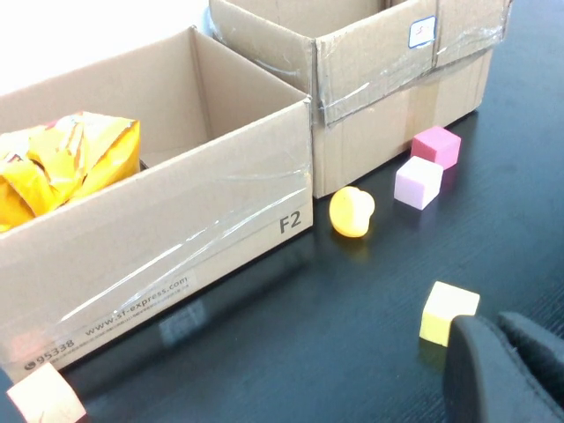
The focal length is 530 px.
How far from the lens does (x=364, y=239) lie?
53.0 cm

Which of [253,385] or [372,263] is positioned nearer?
[253,385]

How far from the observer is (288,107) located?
1.475 feet

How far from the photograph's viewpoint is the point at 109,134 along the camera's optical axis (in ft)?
1.368

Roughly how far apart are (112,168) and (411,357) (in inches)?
10.87

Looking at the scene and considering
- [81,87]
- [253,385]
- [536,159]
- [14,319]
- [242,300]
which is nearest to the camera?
[14,319]

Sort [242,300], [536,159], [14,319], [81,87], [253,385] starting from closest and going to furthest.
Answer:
[14,319], [253,385], [242,300], [81,87], [536,159]

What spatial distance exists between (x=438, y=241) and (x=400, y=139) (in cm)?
13.8

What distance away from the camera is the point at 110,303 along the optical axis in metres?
0.427

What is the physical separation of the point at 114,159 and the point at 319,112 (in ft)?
0.648

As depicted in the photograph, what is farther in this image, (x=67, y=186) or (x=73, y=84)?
(x=73, y=84)

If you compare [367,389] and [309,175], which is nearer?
[367,389]

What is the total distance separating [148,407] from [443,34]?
1.437ft

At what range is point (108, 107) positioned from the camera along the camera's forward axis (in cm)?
55.7

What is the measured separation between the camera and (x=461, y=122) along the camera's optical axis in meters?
0.666

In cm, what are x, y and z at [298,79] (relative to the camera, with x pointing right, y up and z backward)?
(1.8, 13.0, -49.6)

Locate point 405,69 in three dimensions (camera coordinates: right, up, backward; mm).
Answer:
(127, 149, -534)

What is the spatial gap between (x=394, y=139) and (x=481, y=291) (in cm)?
20.2

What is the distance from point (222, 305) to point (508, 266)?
26.2 centimetres

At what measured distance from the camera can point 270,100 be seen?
0.509 meters

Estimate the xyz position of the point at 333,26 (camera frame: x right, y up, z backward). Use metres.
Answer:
(0.068, 0.240, -0.667)

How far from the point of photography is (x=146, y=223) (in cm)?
40.7

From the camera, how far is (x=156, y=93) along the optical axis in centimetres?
58.4
